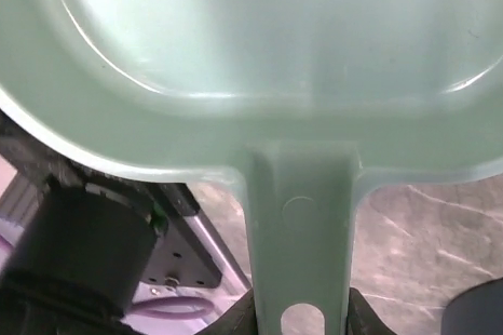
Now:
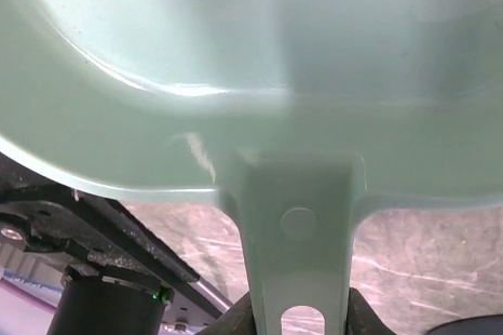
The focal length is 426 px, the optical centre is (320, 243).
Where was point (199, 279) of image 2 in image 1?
[197, 212]
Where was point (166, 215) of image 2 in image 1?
hidden
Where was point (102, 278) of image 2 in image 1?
[85, 186]
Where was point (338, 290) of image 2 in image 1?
moved
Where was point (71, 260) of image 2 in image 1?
[51, 169]
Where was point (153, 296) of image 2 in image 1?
[145, 219]
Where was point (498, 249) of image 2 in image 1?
out of view
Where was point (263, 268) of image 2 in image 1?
moved
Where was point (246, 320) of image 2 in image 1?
on the gripper
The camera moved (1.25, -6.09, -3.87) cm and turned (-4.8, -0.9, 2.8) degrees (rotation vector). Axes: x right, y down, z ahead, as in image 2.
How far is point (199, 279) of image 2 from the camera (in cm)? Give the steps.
Match in image 1: (197, 212)
Lens distortion: small
Corrected for the turn = (197, 212) rotated by (4.8, 0.9, -2.8) degrees = (201, 182)
Parallax in y = 182 − 279 = -97 px
Pixels from centre = 182 − 243 = -61 px
Depth = (focal length × move down − pixels from centre × move ahead) ÷ parallax = (426 × (-6.09) − (-61) × (-3.87)) ÷ (-97) = (-2594.34 − 236.07) ÷ (-97) = -2830.41 ÷ (-97) = 29.2 cm
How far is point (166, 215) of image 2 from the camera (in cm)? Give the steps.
Match in image 1: hidden, so can't triangulate
Estimated depth ≈ 21.4 cm
